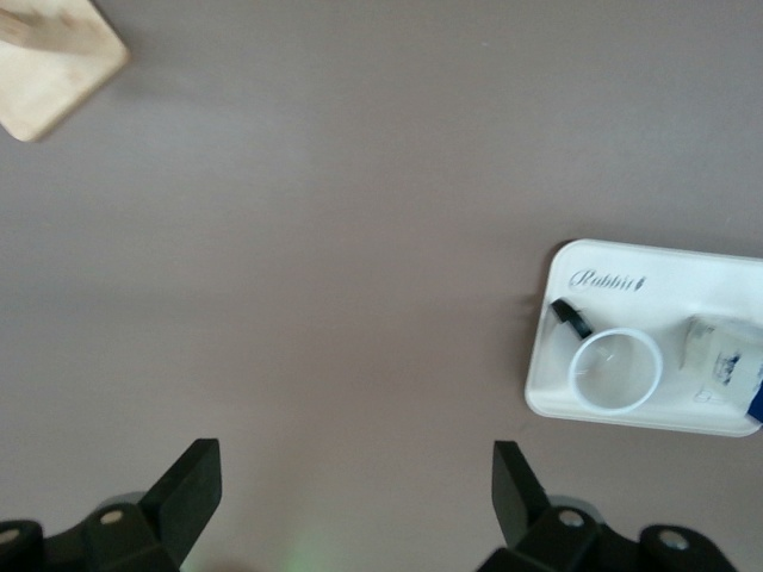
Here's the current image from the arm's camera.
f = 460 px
What tool-frame translation puts the tip on the handle at 565,312? Answer in a sentence.
You'd move 8.2 inches right, 0.3 inches up and 13.6 inches forward.
